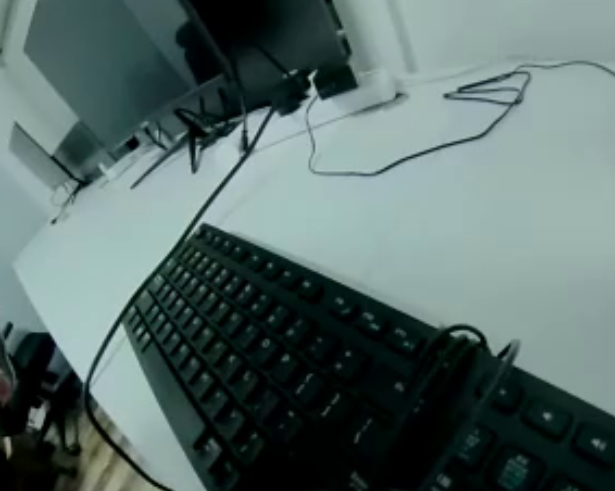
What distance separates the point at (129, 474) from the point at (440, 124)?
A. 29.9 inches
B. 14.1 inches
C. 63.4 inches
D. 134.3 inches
C
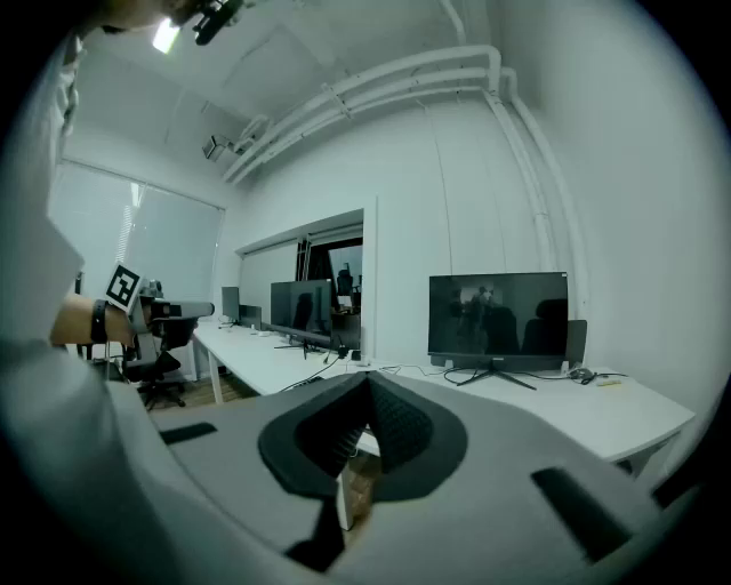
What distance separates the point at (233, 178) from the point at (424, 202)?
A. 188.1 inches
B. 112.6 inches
B
